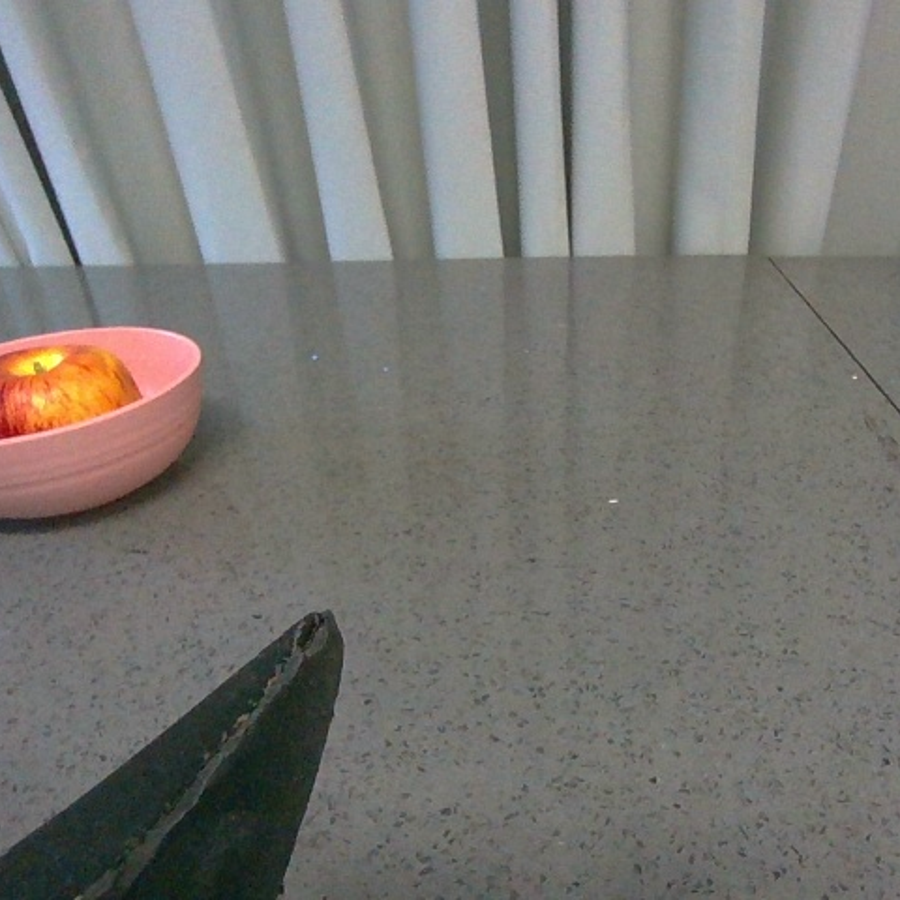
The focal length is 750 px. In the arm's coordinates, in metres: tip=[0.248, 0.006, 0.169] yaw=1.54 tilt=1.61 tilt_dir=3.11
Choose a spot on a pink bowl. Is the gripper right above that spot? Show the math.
Pink bowl: pixel (77, 467)
Where the gripper would land: below the picture
Error right in the picture: about -0.210 m
Error up in the picture: about 0.189 m
Picture right, in the arm's axes = (cos(yaw), sin(yaw)) = (cos(1.54), sin(1.54)) = (0.031, 1.000)
Picture up, in the arm's axes = (-sin(yaw), cos(yaw)) = (-1.000, 0.031)
Move = error right * picture right + error up * picture up = -0.210 * (0.031, 1.000) + 0.189 * (-1.000, 0.031) = (-0.196, -0.204) m
Target = tip + move = (0.248, 0.006) + (-0.196, -0.204) = (0.052, -0.198) m
Length of the move = sqrt((-0.196)^2 + (-0.204)^2) = 0.283 m
Lined up (within 0.02 m)? 0.283 >= 0.02, so no
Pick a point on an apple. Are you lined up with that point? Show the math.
Apple: pixel (40, 389)
Where the gripper would land: below the picture
Error right in the picture: about -0.237 m
Error up in the picture: about 0.219 m
Picture right, in the arm's axes = (cos(yaw), sin(yaw)) = (cos(1.54), sin(1.54)) = (0.031, 1.000)
Picture up, in the arm's axes = (-sin(yaw), cos(yaw)) = (-1.000, 0.031)
Move = error right * picture right + error up * picture up = -0.237 * (0.031, 1.000) + 0.219 * (-1.000, 0.031) = (-0.226, -0.230) m
Target = tip + move = (0.248, 0.006) + (-0.226, -0.230) = (0.022, -0.224) m
Length of the move = sqrt((-0.226)^2 + (-0.230)^2) = 0.322 m
Lined up (within 0.02 m)? 0.322 >= 0.02, so no
